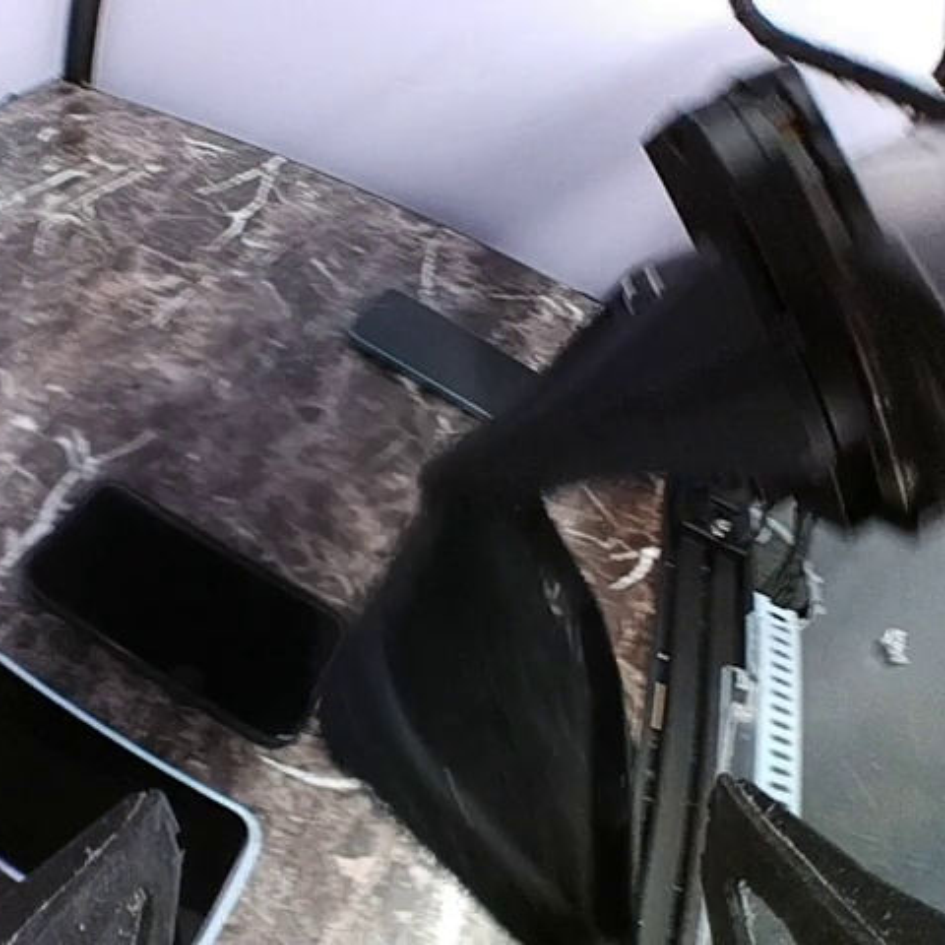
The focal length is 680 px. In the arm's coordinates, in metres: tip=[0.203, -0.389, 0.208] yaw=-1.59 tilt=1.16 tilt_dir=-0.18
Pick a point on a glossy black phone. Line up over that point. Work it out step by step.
Glossy black phone: at (239, 640)
Going straight down, the gripper lands at: (442, 833)
Offset right in the picture ~ -0.028 m
Offset up in the picture ~ 0.115 m
Picture right, in the arm's axes = (cos(yaw), sin(yaw)) = (cos(-1.59), sin(-1.59)) = (-0.019, -1.000)
Picture up, in the arm's axes = (-sin(yaw), cos(yaw)) = (1.000, -0.019)
Move = offset right * picture right + offset up * picture up = -0.028 * (-0.019, -1.000) + 0.115 * (1.000, -0.019) = (0.116, 0.026) m
Goal = tip + move = (0.203, -0.389) + (0.116, 0.026) = (0.319, -0.363) m
Distance to move = sqrt(0.116**2 + 0.026**2) = 0.119 m
Already lined up (within 0.02 m)? 0.119 >= 0.02, so no
